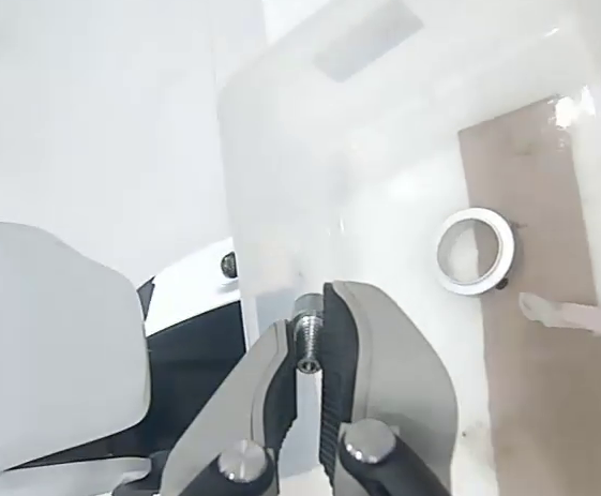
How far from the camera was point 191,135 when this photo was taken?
5.413ft

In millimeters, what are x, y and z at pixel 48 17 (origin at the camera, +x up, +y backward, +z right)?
(1006, -2324, -1075)

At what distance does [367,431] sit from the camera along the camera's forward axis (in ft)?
0.28

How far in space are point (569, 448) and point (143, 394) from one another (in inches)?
13.24

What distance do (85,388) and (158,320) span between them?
2.100 ft

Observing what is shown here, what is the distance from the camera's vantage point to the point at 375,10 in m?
0.28

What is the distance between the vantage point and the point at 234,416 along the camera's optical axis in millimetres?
96

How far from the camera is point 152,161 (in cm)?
174.3

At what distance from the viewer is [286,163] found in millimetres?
369

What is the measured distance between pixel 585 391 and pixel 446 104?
7.27 inches

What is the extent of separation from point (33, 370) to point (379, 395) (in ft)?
1.07

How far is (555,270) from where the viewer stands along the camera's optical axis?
27.5cm

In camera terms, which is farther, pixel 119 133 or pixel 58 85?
pixel 58 85

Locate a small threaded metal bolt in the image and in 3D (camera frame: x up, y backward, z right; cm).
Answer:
(305, 322), at (-1.8, -12.5, 0.3)

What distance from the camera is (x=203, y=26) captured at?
5.630 ft

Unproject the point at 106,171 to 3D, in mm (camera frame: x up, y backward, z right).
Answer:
(278, -1886, -674)

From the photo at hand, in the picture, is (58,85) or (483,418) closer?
(483,418)

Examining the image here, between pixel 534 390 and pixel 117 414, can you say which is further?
pixel 117 414

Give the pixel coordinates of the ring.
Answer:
(476,250)
